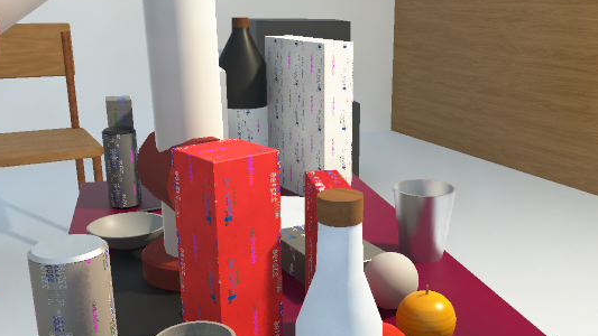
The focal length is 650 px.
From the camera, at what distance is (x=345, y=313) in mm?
417

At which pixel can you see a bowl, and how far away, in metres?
(127,227), 1.010 metres

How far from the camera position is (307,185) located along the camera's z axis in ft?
2.190

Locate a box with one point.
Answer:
(231, 243)

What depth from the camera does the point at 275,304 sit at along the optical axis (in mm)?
615

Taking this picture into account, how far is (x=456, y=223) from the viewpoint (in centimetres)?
284.2

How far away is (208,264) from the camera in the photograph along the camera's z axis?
57.7cm

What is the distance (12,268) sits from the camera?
2454 millimetres

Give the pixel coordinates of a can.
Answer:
(121, 167)

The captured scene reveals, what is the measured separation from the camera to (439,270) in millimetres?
859

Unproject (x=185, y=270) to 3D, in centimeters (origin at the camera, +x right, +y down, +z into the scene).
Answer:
(-10.4, 9.5, 61.1)

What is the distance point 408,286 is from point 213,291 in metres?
0.249

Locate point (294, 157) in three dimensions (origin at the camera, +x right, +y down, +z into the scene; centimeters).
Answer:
(-0.7, -1.9, 119.2)

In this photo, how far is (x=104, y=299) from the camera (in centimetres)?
67.0

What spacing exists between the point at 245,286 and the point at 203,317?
0.170ft
